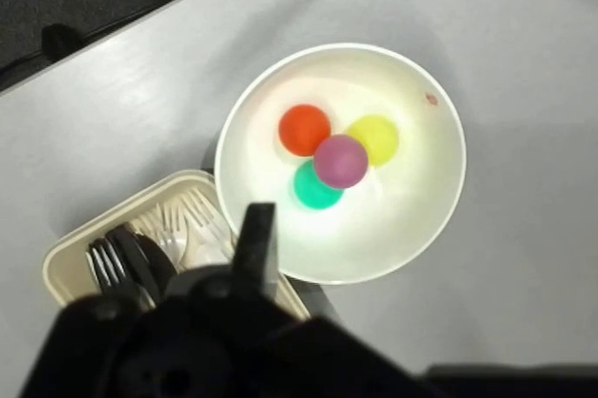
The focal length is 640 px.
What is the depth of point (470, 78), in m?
0.518
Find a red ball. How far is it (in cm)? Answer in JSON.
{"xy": [302, 129], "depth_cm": 48.4}
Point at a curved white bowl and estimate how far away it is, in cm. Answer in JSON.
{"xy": [408, 228], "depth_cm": 48.7}
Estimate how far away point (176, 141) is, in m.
0.503
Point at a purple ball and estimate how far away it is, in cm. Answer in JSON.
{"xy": [342, 160], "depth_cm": 46.6}
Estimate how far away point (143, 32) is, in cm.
48.0
